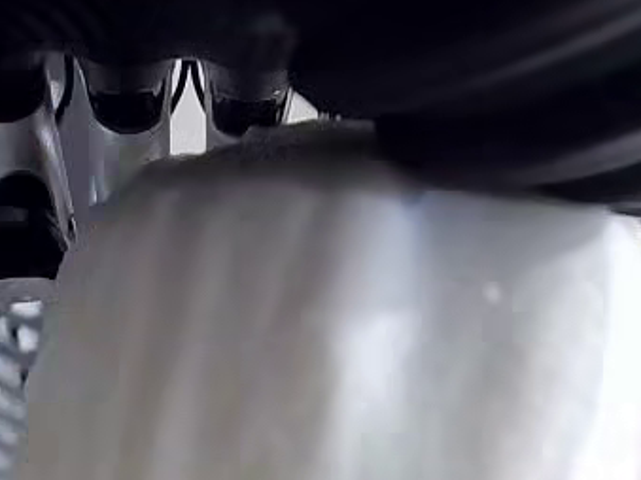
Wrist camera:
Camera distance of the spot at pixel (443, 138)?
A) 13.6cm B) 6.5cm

B

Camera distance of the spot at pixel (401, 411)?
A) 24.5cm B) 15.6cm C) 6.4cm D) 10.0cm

C

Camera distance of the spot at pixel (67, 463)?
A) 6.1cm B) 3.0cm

A

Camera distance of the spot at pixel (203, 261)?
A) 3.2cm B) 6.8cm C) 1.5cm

B

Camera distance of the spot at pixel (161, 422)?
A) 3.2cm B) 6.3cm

B

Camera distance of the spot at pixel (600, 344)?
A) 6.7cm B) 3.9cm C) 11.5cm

A

